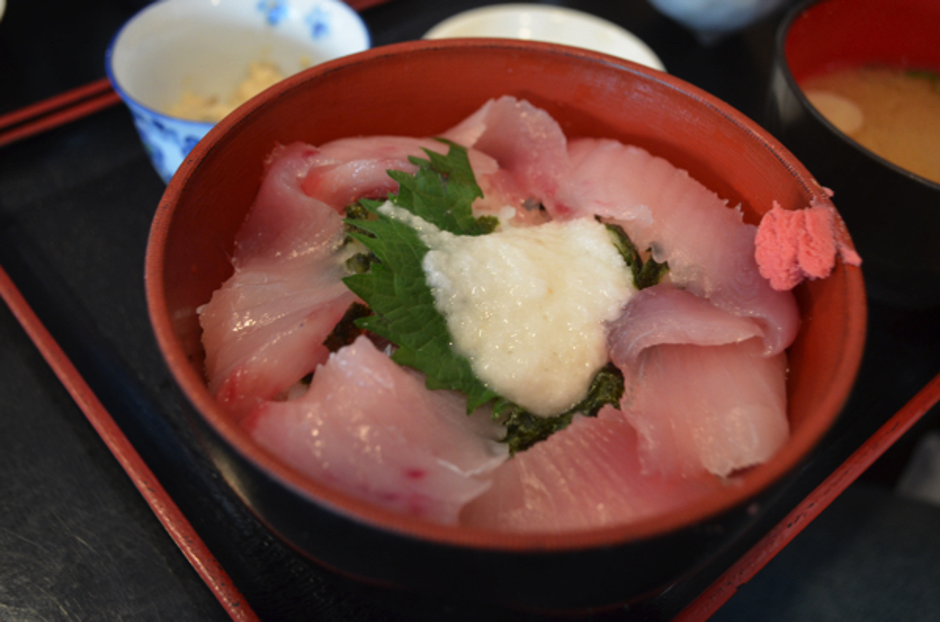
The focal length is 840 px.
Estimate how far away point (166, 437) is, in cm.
21.0
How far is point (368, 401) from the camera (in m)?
0.159
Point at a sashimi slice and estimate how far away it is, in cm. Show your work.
Pixel: (274, 292)
Edges: (243, 414), (312, 151)
Size in the image = √((312 − 243)² + (414 − 151)²) = 272 px
Physical size ≈ 6.0 cm
Distance from the camera = focal length × physical size ÷ size in the image = 840 × 6.0 ÷ 272 = 18.5 cm
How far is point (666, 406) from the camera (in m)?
0.172
